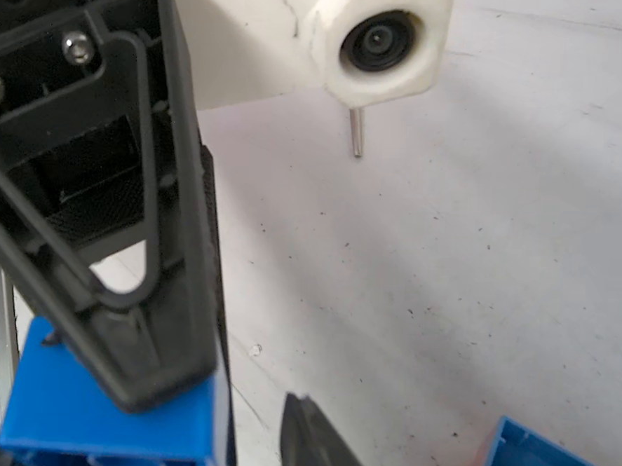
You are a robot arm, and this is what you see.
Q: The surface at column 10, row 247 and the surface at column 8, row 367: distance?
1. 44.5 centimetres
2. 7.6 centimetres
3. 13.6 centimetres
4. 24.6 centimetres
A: 4
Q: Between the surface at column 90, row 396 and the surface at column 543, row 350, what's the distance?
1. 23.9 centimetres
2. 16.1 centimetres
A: 1
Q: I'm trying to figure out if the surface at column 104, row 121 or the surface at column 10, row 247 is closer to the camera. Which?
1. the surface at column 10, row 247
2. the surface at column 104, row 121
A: 1
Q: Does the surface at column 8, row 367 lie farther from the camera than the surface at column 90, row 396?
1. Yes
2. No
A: 1
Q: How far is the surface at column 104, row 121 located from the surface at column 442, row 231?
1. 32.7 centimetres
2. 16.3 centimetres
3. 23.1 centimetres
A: 3
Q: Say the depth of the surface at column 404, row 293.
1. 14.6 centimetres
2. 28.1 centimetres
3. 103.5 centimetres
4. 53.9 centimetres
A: 2
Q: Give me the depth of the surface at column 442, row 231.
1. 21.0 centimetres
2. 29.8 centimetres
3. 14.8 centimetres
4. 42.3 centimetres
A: 2
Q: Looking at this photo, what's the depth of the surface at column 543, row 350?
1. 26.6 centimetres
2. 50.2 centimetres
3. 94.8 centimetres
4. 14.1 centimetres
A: 1
